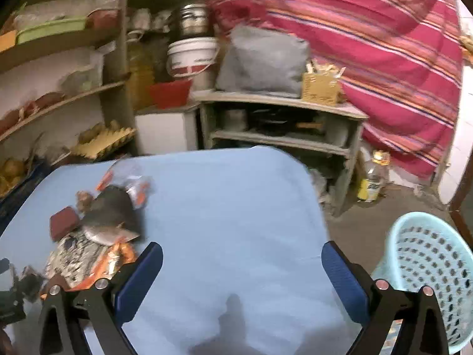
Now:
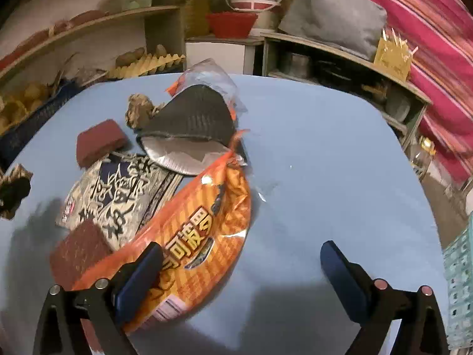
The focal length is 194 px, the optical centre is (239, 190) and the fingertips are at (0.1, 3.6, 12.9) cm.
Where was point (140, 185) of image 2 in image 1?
[84, 253]
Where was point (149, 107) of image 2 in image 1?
[89, 199]
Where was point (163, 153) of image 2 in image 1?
[95, 233]
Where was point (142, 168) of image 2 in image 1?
[85, 242]
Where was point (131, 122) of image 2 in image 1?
[81, 210]
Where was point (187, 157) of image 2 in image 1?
[107, 235]
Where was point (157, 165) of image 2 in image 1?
[93, 241]
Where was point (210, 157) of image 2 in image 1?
[120, 234]
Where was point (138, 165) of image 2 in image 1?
[83, 241]
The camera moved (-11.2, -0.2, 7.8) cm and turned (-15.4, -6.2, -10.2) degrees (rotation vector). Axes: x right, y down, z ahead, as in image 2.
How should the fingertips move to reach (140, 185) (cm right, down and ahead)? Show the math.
Match in image 1: (84, 253)
Lens distortion: too large to triangulate
Depth by eye ≈ 13.7 cm
Right of the camera ≈ -7.7 cm
Down from the camera ≈ -0.4 cm
From the fingertips = (right, down, depth) − fingertips = (-7.7, -0.4, 13.7) − (0.1, 3.6, 12.9) = (-7.8, -4.0, 0.8) cm
Between the fingers? no
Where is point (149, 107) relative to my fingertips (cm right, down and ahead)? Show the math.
Match in image 1: (89, 199)
Lens distortion: too large to triangulate
Depth by eye ≈ 18.1 cm
Right of the camera ≈ -9.9 cm
Down from the camera ≈ -9.1 cm
From the fingertips = (right, down, depth) − fingertips = (-9.9, -9.1, 18.1) − (0.1, 3.6, 12.9) = (-10.0, -12.7, 5.2) cm
Between the fingers? no
